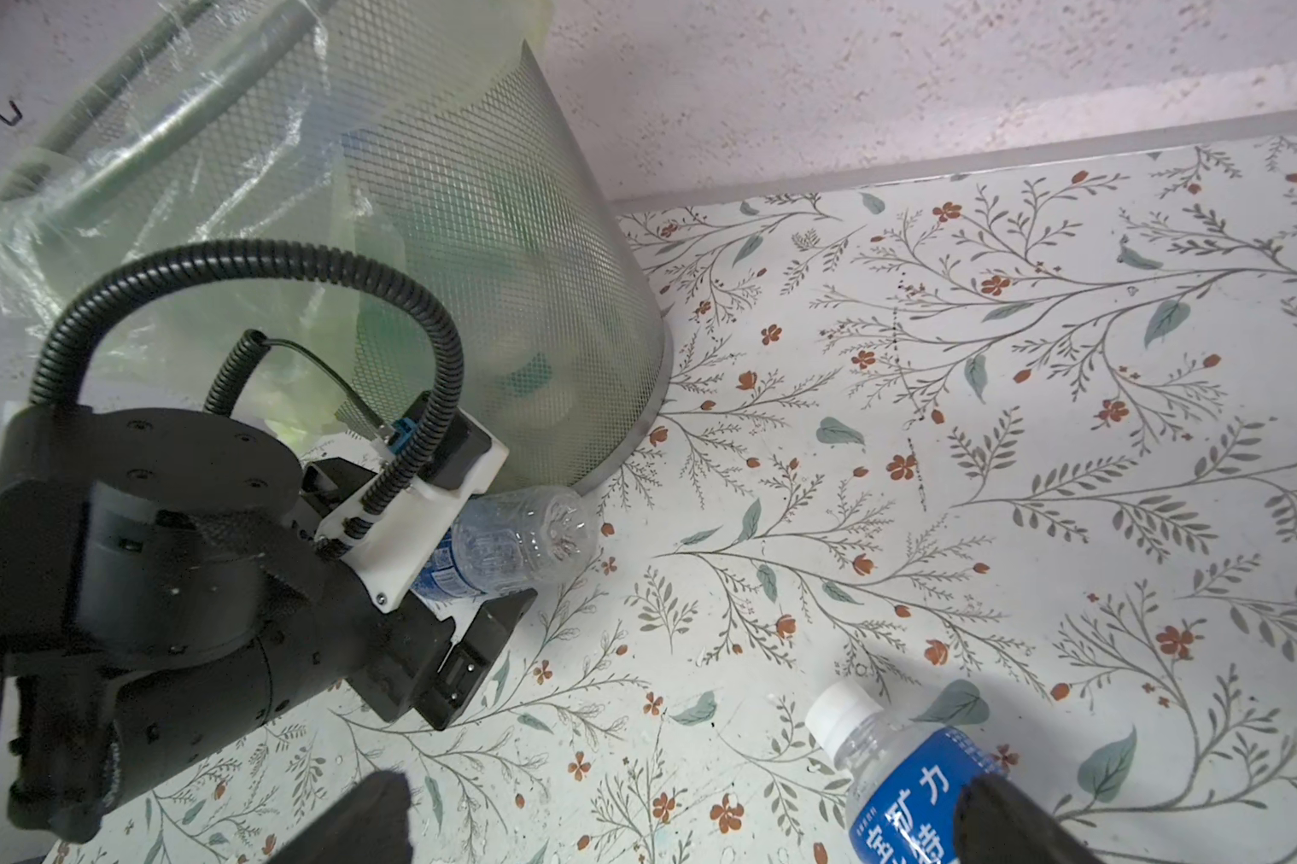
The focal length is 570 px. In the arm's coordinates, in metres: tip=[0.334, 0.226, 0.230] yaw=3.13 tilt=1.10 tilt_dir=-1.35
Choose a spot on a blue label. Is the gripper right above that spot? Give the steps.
Blue label: pixel (901, 832)
Spot straight below the gripper: (865, 855)
Error right in the image ≈ 0.015 m
Error up in the image ≈ 0.005 m
Image right, in the arm's axes = (cos(yaw), sin(yaw)) = (cos(3.13), sin(3.13)) = (-1.000, 0.012)
Image up, in the arm's axes = (-sin(yaw), cos(yaw)) = (-0.012, -1.000)
Move = error right × image right + error up × image up = 0.015 × (-1.000, 0.012) + 0.005 × (-0.012, -1.000) = (-0.015, -0.005) m
Goal = tip + move = (0.334, 0.226) + (-0.015, -0.005) = (0.319, 0.221) m
Distance to move = √((-0.015)² + (-0.005)²) = 0.016 m
Lined up (within 0.02 m)? 0.016 < 0.02, so yes
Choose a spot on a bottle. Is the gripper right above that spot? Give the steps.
Bottle: pixel (912, 761)
Spot straight below the gripper: (865, 855)
Error right in the image ≈ 0.024 m
Error up in the image ≈ 0.027 m
Image right, in the arm's axes = (cos(yaw), sin(yaw)) = (cos(3.13), sin(3.13)) = (-1.000, 0.012)
Image up, in the arm's axes = (-sin(yaw), cos(yaw)) = (-0.012, -1.000)
Move = error right × image right + error up × image up = 0.024 × (-1.000, 0.012) + 0.027 × (-0.012, -1.000) = (-0.024, -0.027) m
Goal = tip + move = (0.334, 0.226) + (-0.024, -0.027) = (0.310, 0.199) m
Distance to move = √((-0.024)² + (-0.027)²) = 0.036 m
Lined up (within 0.02 m)? 0.036 ≥ 0.02, so no
